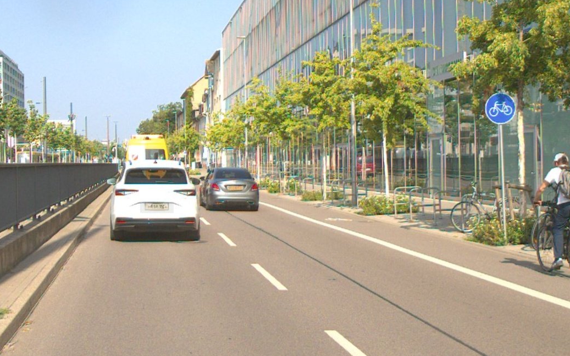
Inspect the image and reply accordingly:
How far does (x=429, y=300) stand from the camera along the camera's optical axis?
11140 millimetres

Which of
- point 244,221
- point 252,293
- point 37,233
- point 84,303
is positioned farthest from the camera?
point 244,221

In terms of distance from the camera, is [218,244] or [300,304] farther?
[218,244]

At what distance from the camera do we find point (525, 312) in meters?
10.6

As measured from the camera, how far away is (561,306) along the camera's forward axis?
11.0m

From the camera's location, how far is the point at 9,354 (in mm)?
7517

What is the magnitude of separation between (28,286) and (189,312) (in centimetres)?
223

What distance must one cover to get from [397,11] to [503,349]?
3243cm

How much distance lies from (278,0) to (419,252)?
54742 millimetres

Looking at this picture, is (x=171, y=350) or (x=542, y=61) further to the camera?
(x=542, y=61)

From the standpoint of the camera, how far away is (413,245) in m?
18.9

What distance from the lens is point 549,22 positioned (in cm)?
1686

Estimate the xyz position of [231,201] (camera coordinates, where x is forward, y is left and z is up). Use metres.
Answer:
(28.99, 1.76, -0.72)

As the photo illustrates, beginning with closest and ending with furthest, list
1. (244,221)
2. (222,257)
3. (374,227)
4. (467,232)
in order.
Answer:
(222,257)
(467,232)
(374,227)
(244,221)

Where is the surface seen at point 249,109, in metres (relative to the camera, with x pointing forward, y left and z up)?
(58.46, 2.37, 4.34)

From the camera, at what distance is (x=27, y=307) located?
9.32 meters

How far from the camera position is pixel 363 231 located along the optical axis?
23426 millimetres

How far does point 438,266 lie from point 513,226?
4.00 meters

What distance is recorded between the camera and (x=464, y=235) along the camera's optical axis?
21056 mm

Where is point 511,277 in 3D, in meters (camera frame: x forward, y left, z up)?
(13.81, -3.42, -1.44)

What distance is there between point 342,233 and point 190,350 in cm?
1444

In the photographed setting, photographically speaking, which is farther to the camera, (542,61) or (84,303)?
(542,61)

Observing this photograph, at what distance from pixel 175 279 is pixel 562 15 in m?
9.15
